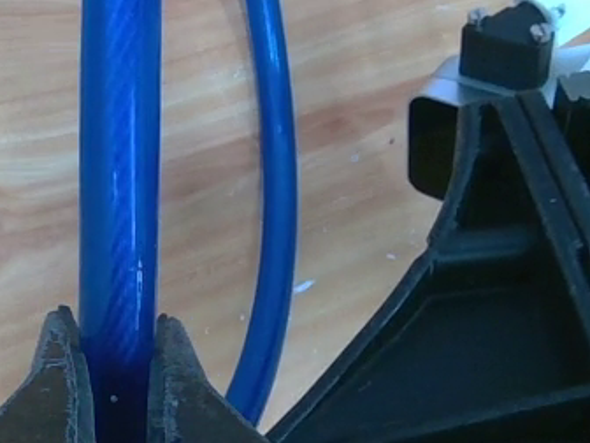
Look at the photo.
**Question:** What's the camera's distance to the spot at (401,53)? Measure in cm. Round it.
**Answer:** It's roughly 32 cm from the lens.

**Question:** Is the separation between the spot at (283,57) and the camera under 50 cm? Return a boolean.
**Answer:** True

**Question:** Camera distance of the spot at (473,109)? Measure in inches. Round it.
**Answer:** Somewhere near 7 in.

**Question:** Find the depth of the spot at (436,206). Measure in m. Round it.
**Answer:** I'd estimate 0.32 m.

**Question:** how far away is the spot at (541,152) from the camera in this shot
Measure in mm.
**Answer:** Its depth is about 169 mm.

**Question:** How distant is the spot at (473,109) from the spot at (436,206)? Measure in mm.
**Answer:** Looks like 140 mm.

